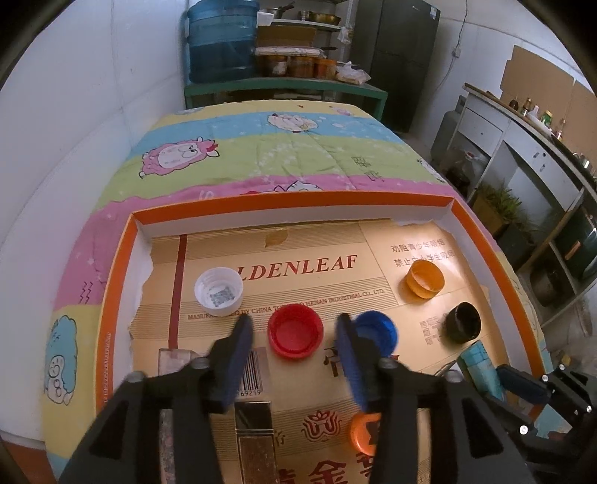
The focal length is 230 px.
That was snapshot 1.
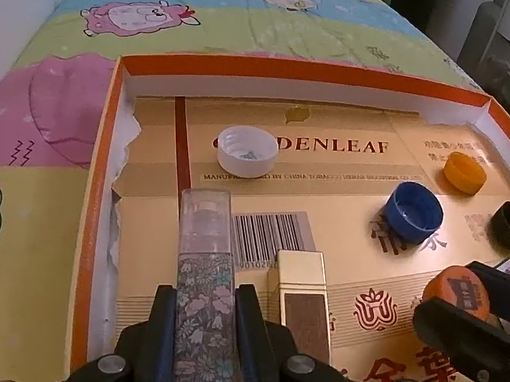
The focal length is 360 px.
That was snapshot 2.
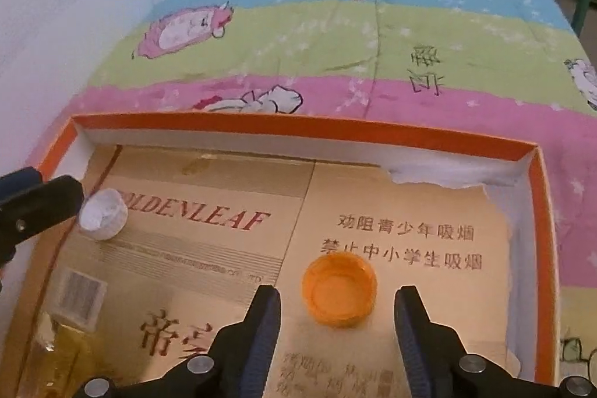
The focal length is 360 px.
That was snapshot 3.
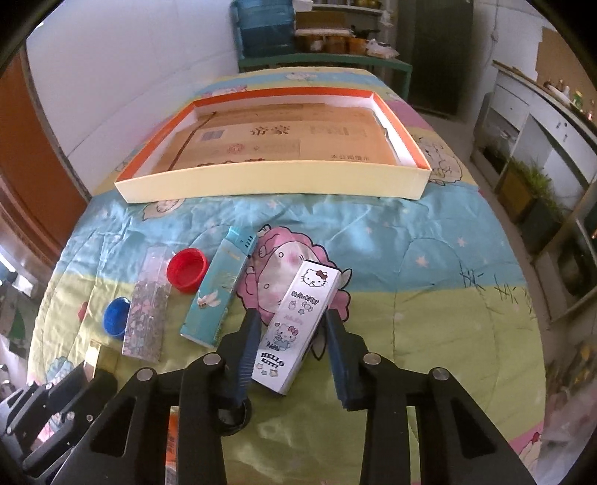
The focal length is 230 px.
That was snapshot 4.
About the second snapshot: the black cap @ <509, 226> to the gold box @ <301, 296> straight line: 15.1 centimeters
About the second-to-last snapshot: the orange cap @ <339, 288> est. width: 3.1 centimeters
